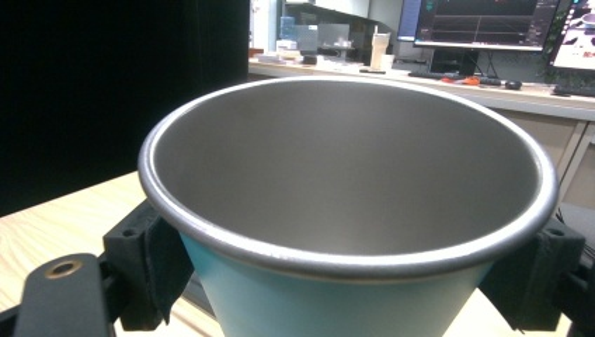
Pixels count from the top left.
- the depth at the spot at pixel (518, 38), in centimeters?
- It's roughly 149.0cm from the lens.
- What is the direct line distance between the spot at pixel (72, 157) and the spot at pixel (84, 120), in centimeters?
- Estimated: 14.1cm.
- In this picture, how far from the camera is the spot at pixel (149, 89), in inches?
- Roughly 48.6in from the viewpoint.
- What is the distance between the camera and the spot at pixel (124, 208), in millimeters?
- I'd estimate 487mm.
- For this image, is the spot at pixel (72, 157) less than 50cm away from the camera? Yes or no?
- no
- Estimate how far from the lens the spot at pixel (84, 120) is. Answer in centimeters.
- It's 106.9cm away.
